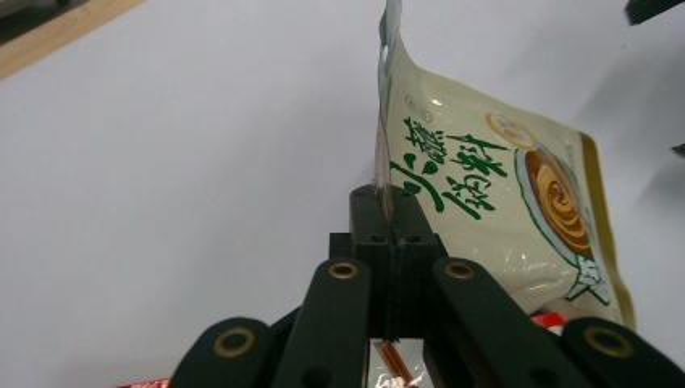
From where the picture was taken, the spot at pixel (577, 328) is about 6 centimeters away.
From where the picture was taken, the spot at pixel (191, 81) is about 25 centimeters away.
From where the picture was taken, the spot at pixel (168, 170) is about 21 centimeters away.
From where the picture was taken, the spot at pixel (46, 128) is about 24 centimeters away.
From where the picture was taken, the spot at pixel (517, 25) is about 26 centimeters away.
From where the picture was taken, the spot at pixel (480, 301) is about 6 centimeters away.
